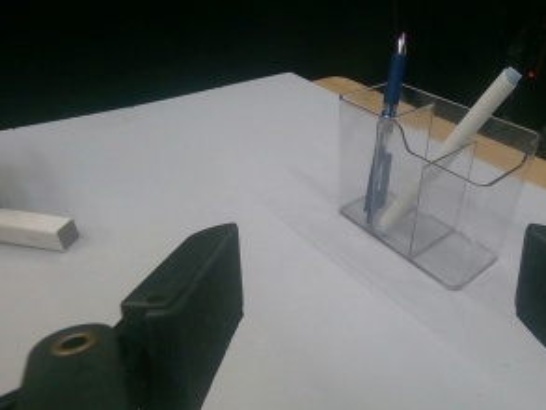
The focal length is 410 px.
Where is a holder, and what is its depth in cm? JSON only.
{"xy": [455, 192], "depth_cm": 24.1}
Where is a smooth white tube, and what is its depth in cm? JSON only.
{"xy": [459, 138], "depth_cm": 27.3}
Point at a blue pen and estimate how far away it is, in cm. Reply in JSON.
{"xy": [382, 159], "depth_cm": 28.0}
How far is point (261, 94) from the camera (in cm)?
57.8
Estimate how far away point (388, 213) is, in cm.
29.9
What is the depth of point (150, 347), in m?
0.062
